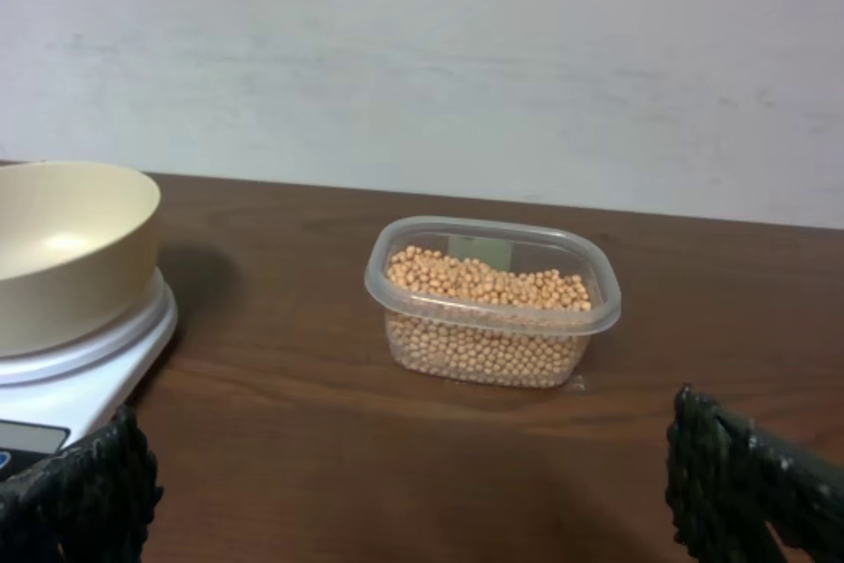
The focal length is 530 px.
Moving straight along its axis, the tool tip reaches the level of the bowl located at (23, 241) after 27.3 centimeters.
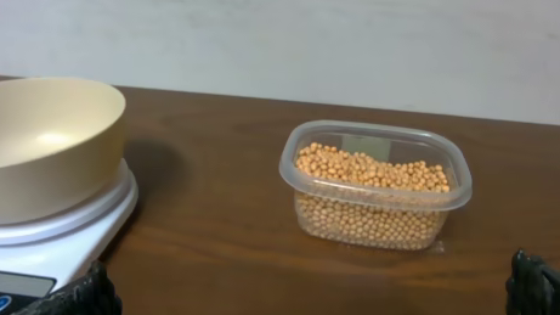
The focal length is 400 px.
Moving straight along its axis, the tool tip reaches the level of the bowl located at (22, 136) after 27.4 centimeters.
